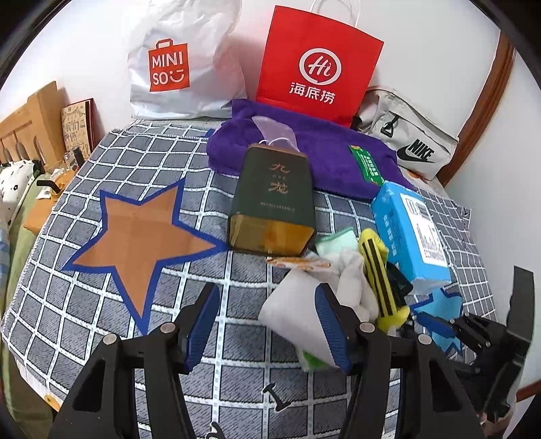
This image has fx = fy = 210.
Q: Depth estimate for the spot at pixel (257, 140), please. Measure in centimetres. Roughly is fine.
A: It's roughly 32 centimetres from the lens.
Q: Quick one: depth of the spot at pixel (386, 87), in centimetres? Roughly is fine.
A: Depth: 34 centimetres.
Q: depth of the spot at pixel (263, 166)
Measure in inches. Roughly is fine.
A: Estimated at 8 inches.
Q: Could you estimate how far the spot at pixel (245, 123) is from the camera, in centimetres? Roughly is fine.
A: 32 centimetres or so.
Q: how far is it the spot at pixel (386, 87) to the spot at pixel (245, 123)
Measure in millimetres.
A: Roughly 353 millimetres.
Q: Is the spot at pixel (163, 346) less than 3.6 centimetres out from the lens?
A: No.
